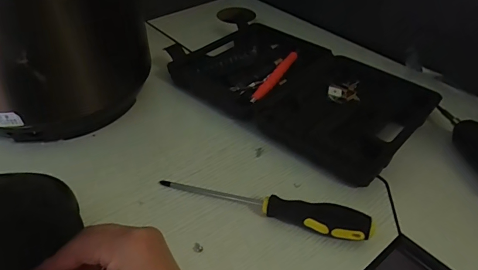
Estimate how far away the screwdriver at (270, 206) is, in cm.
38.1
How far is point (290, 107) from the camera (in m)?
0.512
